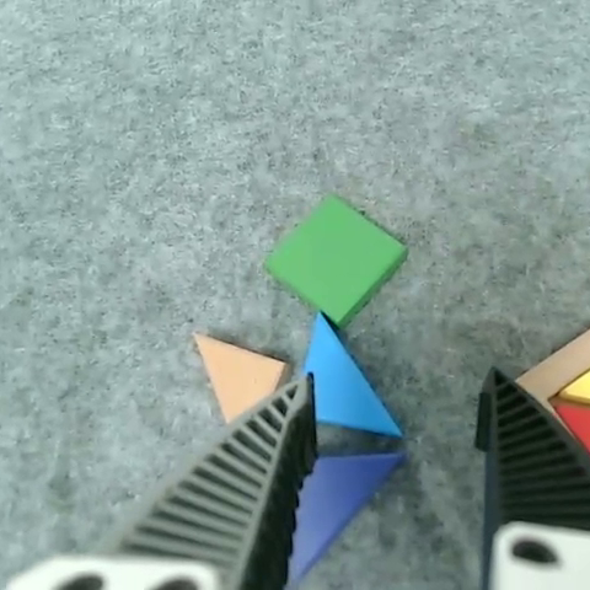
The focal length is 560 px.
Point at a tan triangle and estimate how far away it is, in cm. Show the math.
Location: (239, 369)
Edge pixels: (209, 379), (269, 356)
Size in pixels = sqrt((269 - 209)^2 + (379 - 356)^2) = 64 px
Real size: about 1.9 cm
Distance from the camera = focal length * real size / size in pixels = 560 * 1.9 / 64 = 16.6 cm
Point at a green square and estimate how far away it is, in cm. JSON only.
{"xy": [337, 258], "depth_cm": 17.1}
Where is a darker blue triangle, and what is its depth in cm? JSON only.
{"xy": [337, 492], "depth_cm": 14.7}
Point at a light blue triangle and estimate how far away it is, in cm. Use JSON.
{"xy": [343, 387], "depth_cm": 15.8}
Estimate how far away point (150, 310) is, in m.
0.182
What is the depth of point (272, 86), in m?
0.208
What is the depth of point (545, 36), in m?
0.197
